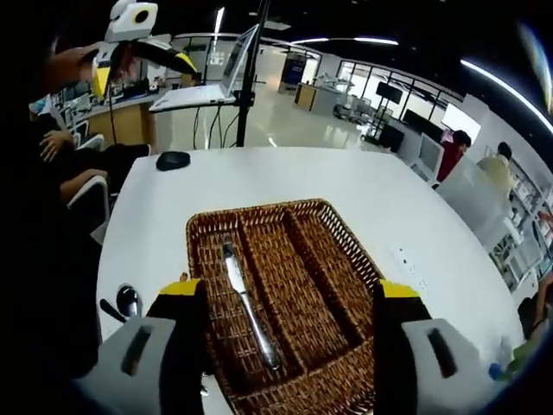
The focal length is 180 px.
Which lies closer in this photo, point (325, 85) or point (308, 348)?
point (308, 348)

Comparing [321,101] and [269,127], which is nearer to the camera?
[269,127]

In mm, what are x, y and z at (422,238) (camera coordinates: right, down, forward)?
(377, 101, 399)

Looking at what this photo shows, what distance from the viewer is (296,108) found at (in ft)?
15.694

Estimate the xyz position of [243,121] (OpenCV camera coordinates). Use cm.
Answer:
(-17.5, -32.8, 68.1)

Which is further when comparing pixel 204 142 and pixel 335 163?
pixel 204 142

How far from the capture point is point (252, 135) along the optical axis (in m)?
2.722

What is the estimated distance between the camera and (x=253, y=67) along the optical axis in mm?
533

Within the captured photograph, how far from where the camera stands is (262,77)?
5.212 metres

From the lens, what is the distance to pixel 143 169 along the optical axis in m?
0.393

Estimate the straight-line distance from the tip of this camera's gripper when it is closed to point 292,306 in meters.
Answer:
0.137

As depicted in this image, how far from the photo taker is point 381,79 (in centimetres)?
424.4

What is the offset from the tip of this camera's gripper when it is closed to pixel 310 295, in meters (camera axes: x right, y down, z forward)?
(0.025, 0.084, 0.119)

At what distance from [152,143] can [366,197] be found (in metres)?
2.171

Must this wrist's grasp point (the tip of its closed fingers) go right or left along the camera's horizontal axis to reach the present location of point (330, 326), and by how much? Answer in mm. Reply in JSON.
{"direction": "right", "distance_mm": 52}

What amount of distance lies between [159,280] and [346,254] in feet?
1.049

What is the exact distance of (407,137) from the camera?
3.358m

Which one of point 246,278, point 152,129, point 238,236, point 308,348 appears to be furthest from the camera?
point 152,129

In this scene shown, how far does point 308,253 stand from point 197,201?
0.249m

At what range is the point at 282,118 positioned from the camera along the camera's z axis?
3.755 metres

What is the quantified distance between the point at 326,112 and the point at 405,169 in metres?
4.554

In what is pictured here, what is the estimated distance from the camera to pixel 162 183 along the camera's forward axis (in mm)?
369

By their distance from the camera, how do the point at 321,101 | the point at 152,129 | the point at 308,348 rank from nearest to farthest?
the point at 308,348, the point at 152,129, the point at 321,101

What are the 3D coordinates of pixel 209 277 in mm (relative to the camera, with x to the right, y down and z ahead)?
(-113, 112, 236)

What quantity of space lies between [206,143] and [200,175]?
2.196 meters

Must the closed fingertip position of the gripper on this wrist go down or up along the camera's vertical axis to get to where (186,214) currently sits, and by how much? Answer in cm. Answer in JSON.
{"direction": "up", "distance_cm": 3.0}

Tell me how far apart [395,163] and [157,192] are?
0.964 m
